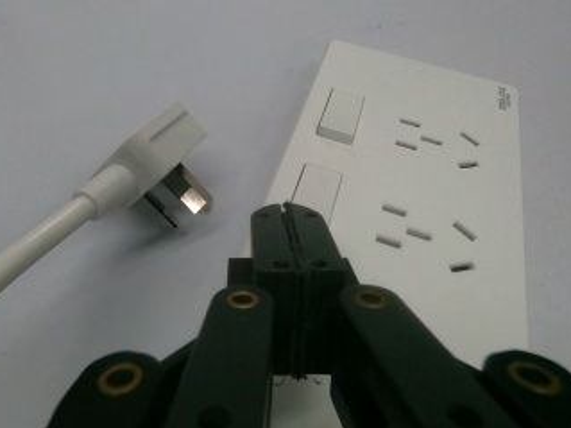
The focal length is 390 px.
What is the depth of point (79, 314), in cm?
13.2
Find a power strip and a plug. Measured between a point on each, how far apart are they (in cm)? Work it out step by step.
Power strip: pixel (400, 165), depth ≈ 14.1 cm
Plug: pixel (144, 165), depth ≈ 12.2 cm
Gap in the image plane ≈ 8.8 cm
Depth gap = 14.1 - 12.2 = 1.9 cm
Distance = √(gap in the image plane² + depth gap²) = √(8.8² + 1.9²) = 9.0 cm
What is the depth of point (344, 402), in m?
0.071
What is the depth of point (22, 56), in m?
0.201
